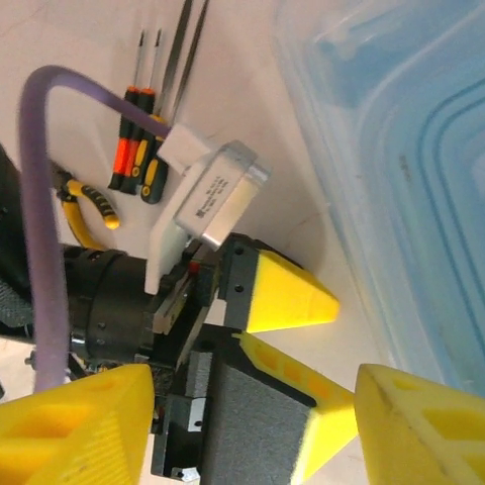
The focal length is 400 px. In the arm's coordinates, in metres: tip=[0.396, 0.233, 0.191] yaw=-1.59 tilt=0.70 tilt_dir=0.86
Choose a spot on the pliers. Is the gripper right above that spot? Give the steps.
Pliers: pixel (67, 186)
Where the gripper would land: (408, 289)
Offset right in the image ≈ -0.333 m
Offset up in the image ≈ 0.077 m
Image right, in the arm's axes = (cos(yaw), sin(yaw)) = (cos(-1.59), sin(-1.59)) = (-0.019, -1.000)
Image up, in the arm's axes = (-sin(yaw), cos(yaw)) = (1.000, -0.019)
Move = offset right × image right + offset up × image up = -0.333 × (-0.019, -1.000) + 0.077 × (1.000, -0.019) = (0.083, 0.332) m
New position = tip + move = (0.396, 0.233) + (0.083, 0.332) = (0.479, 0.565) m
Length of the move = √(0.083² + 0.332²) = 0.342 m
Lined up (within 0.02 m)? 0.342 ≥ 0.02, so no
